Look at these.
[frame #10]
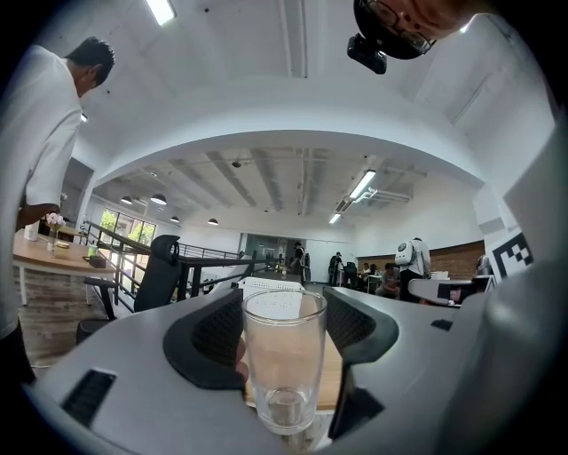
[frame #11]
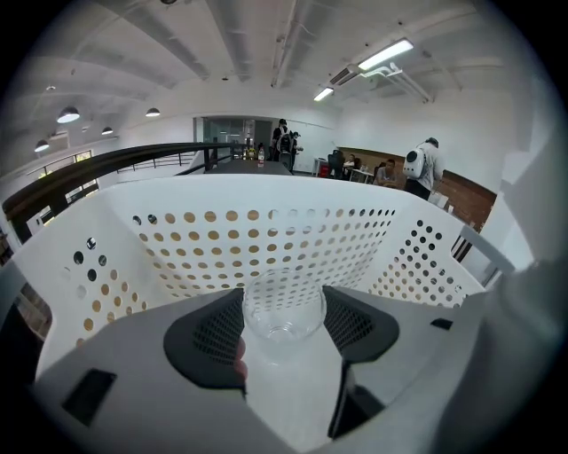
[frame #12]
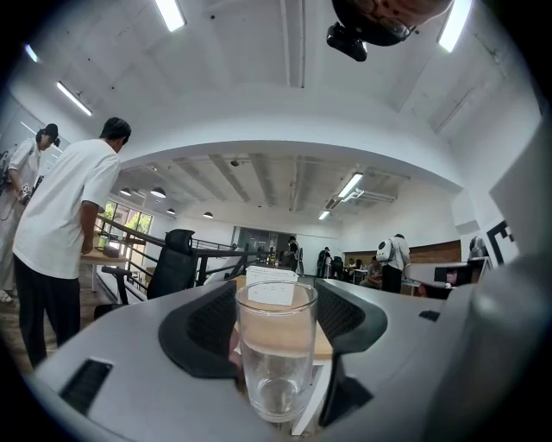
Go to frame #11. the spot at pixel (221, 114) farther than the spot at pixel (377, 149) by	3.5 ft
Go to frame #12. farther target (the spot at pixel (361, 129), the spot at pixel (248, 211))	the spot at pixel (248, 211)
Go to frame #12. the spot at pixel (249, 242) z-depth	23.0 ft
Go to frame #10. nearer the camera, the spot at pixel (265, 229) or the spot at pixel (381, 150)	the spot at pixel (381, 150)
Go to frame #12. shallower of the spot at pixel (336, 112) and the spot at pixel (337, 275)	the spot at pixel (336, 112)
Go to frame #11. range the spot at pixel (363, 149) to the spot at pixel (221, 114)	17.7 ft
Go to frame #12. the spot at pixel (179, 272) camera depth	2.4 ft
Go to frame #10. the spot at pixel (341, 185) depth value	13.1 ft
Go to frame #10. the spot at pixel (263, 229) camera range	22.1 ft
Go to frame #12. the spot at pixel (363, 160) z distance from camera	4.0 ft
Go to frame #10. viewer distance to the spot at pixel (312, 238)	21.1 ft
